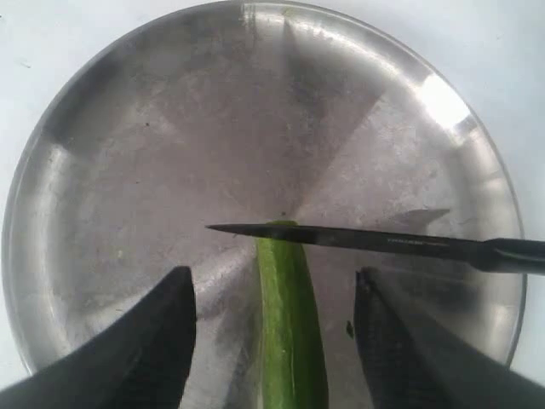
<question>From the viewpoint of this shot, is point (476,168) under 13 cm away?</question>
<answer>No</answer>
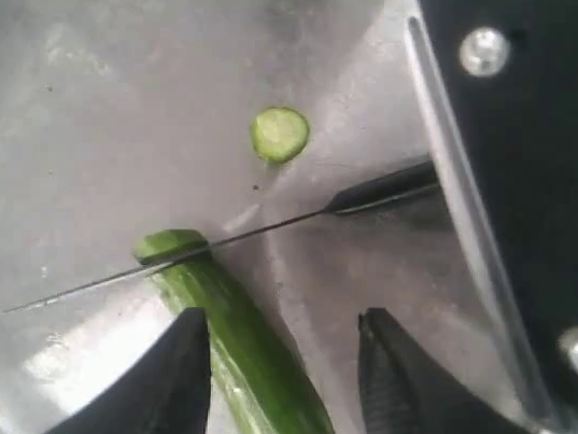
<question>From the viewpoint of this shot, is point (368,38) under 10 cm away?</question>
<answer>No</answer>
